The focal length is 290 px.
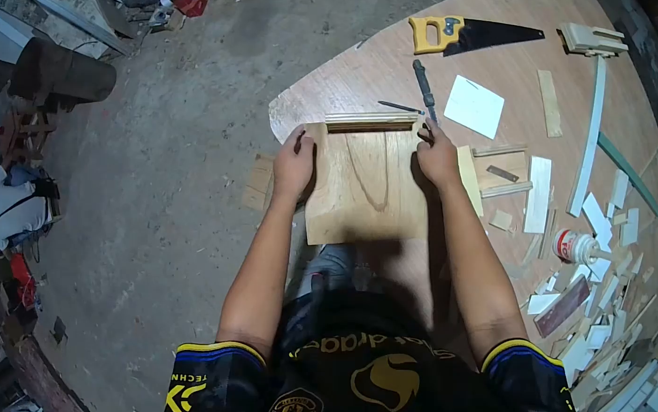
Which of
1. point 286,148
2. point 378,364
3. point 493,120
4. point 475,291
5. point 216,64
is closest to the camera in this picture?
point 378,364

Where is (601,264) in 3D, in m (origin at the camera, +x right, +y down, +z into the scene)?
(0.859, 0.180, 0.596)

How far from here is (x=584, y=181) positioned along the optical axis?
566mm

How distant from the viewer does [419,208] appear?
61.0 cm

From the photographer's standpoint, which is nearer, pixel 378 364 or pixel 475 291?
pixel 378 364

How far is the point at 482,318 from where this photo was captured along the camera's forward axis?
0.331 m

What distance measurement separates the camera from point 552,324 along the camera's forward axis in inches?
24.54

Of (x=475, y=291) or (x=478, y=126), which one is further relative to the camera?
(x=478, y=126)

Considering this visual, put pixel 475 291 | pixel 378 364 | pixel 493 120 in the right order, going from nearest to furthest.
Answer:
pixel 378 364
pixel 475 291
pixel 493 120

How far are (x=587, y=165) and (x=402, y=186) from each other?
56.7 cm

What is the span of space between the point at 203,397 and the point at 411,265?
52.0cm

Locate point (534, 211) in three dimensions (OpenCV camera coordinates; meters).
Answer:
(0.513, 0.010, 0.595)

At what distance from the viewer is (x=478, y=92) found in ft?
1.893

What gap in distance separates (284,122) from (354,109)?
0.505 ft

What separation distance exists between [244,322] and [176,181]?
1.367m

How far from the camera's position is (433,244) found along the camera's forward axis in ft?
2.061

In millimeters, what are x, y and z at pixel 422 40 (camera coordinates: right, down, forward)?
(202, -384, 559)

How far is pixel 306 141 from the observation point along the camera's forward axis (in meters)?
0.511

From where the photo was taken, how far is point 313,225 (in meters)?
0.630

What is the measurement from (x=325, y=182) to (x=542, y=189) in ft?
1.779

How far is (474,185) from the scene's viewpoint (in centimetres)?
58.4

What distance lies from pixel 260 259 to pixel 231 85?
1.267m

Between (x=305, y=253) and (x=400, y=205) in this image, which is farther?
(x=305, y=253)
